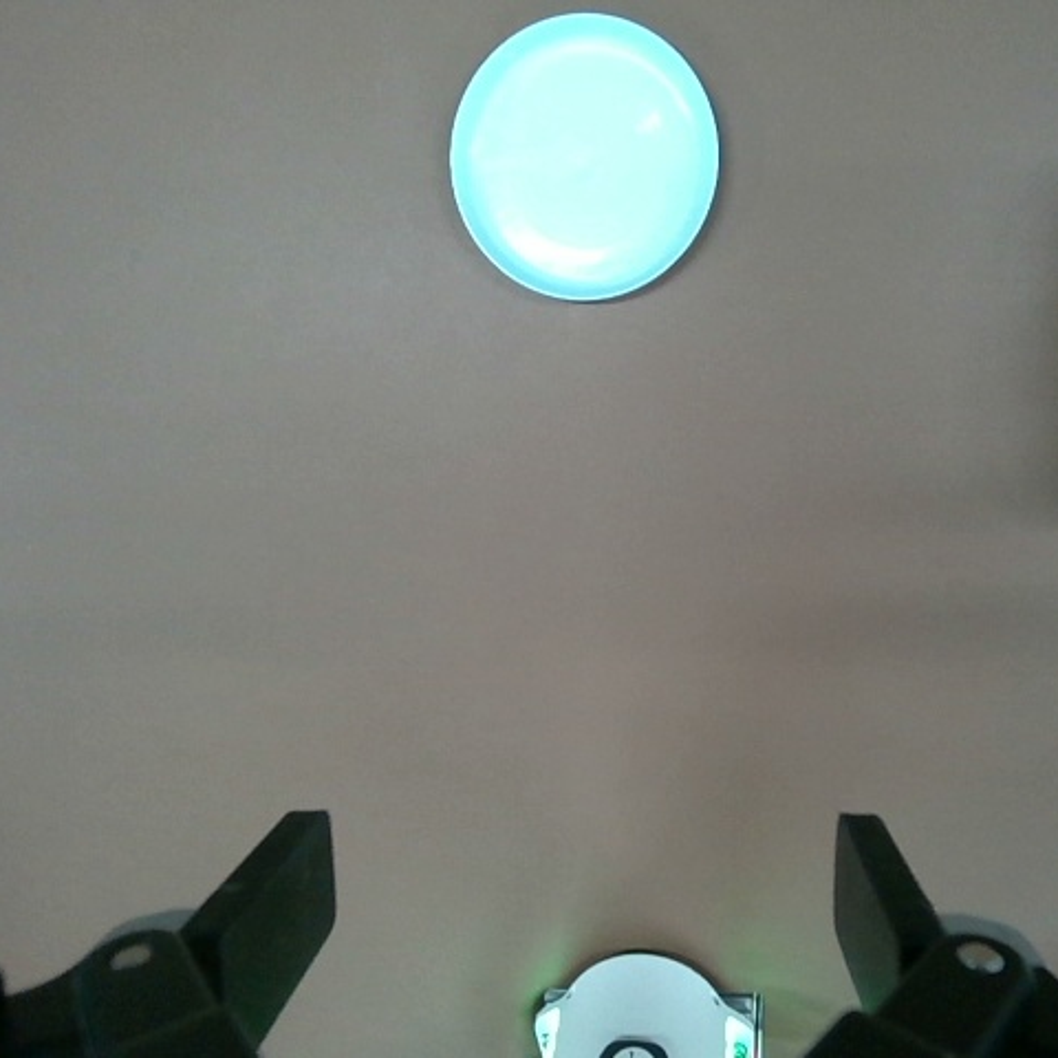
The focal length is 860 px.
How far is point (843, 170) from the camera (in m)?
0.588
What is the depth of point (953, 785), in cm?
67.4
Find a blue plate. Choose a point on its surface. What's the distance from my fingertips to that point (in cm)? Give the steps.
Where the fingertips would meet: at (583, 861), depth ≈ 16.4 cm
Blue plate: at (583, 144), depth ≈ 59.2 cm
Ahead = object depth - fingertip depth = 59.2 - 16.4 = 42.8 cm
Right of the fingertips ≈ -2.8 cm
Down from the fingertips ≈ -33.7 cm
Straight-line distance = sqrt(ahead^2 + right^2 + down^2) = sqrt(42.8^2 + (-2.8)^2 + (-33.7)^2) = 54.5 cm
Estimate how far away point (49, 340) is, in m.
0.654
